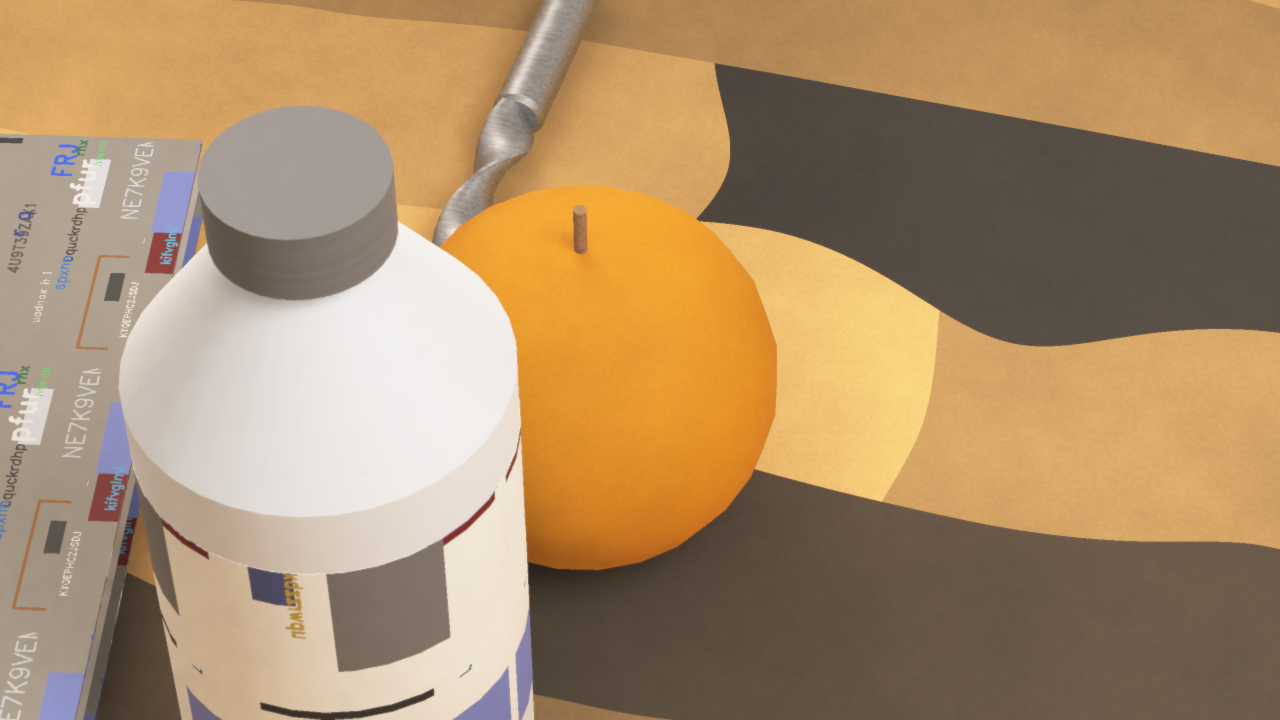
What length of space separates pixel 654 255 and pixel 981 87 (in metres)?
0.159

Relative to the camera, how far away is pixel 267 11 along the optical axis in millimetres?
699

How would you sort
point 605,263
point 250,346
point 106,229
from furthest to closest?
point 106,229 > point 605,263 > point 250,346

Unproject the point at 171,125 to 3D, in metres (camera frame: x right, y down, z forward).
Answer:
(-0.107, -0.053, 0.672)

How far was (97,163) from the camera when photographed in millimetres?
643

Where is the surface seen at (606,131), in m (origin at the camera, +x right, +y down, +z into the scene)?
(-0.008, -0.052, 0.671)

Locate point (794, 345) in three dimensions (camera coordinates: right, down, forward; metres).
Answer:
(0.033, -0.003, 0.625)

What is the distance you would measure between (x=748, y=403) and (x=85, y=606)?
131 mm

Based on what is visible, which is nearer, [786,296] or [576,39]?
[786,296]

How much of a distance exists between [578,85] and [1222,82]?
0.487ft

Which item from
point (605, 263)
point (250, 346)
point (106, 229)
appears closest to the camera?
point (250, 346)

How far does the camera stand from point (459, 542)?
0.483 m

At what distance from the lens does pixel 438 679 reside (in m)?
0.504

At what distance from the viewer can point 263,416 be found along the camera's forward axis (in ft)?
1.511

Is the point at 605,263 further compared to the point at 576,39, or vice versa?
the point at 576,39

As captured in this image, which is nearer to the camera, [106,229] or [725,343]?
[725,343]

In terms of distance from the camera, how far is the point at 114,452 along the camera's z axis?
58.6 centimetres

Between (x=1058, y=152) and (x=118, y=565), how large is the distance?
0.231 metres

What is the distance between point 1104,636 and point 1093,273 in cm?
9.9

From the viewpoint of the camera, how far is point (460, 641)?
1.644ft

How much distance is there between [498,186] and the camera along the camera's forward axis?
65.8cm

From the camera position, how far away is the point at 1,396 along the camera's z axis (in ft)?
1.955

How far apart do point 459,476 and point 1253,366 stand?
0.217m
